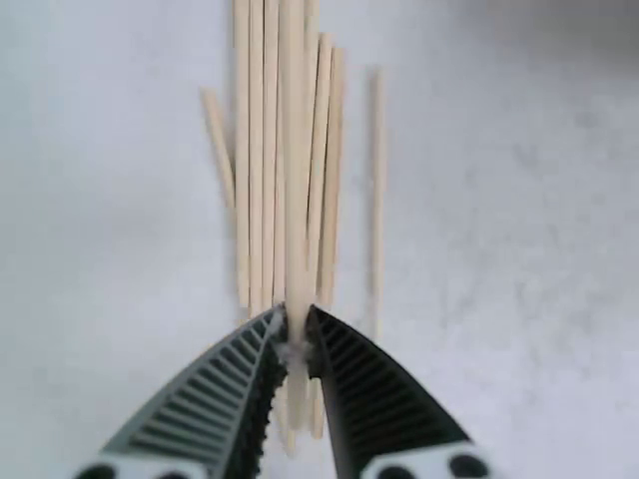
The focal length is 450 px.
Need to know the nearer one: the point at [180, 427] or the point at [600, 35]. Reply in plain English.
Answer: I'd say the point at [180, 427].
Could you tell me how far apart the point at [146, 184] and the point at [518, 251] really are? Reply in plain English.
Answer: I get 178 millimetres.
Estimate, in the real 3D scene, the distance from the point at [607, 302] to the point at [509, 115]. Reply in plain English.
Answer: roughly 111 millimetres
